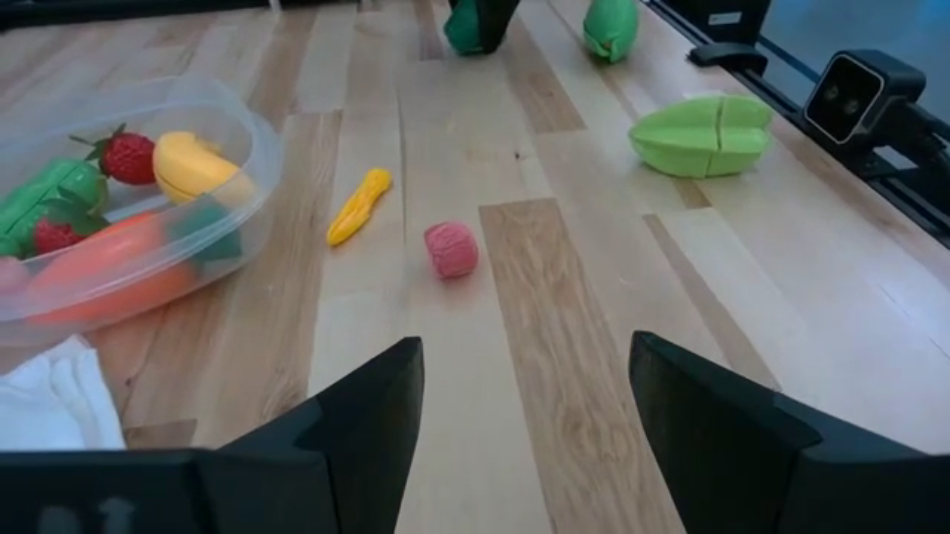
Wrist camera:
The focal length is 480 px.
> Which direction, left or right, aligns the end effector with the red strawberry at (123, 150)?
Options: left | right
left
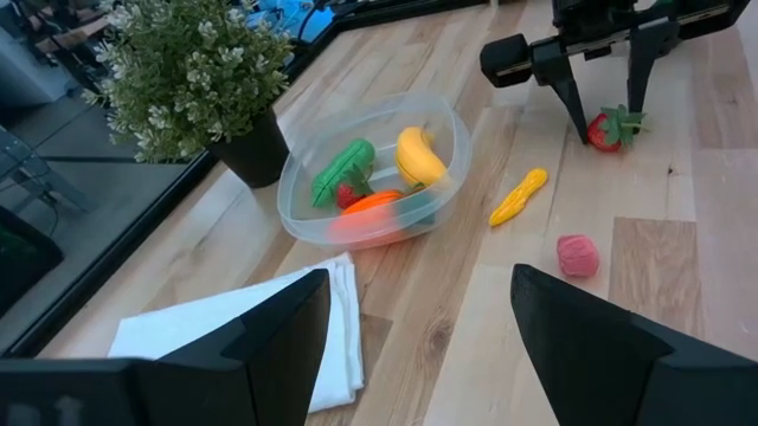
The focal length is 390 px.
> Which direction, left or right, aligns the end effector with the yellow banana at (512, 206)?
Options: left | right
right
